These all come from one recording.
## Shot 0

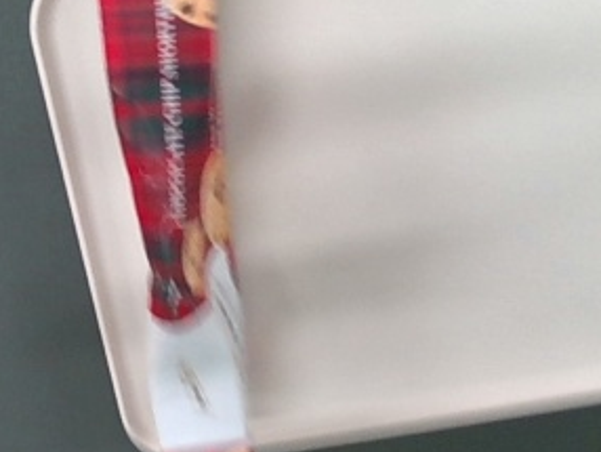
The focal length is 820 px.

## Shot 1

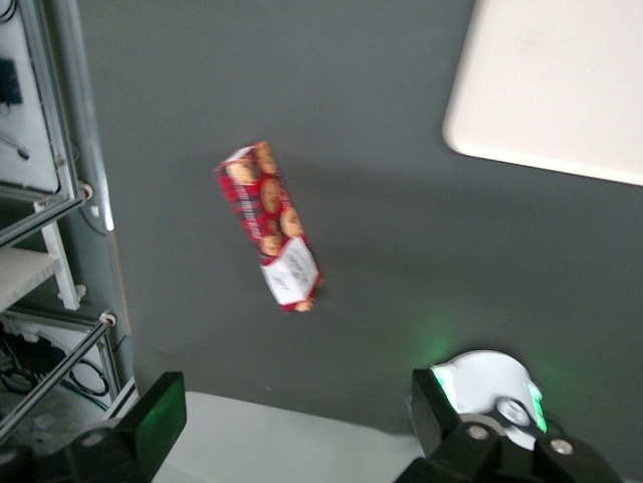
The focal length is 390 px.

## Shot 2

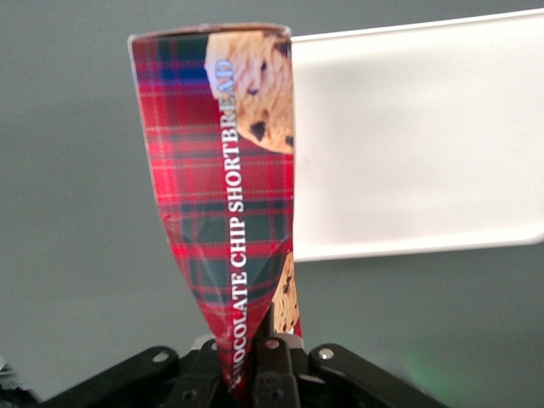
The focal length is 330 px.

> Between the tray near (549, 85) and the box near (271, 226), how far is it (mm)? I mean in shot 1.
390 mm
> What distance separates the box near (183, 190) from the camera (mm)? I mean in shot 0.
307 mm
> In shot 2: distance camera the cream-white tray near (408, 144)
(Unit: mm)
396 mm
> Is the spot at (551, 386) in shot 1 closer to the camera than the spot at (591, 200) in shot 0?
no
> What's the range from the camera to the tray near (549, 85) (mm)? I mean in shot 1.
475 mm
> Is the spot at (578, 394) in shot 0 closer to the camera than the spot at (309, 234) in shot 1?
yes
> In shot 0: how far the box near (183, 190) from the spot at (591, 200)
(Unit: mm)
207 mm
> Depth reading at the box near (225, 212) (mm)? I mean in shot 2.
87 mm
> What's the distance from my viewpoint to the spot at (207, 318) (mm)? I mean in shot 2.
98 mm
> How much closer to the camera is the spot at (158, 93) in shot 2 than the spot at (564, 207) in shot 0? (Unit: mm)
325 mm
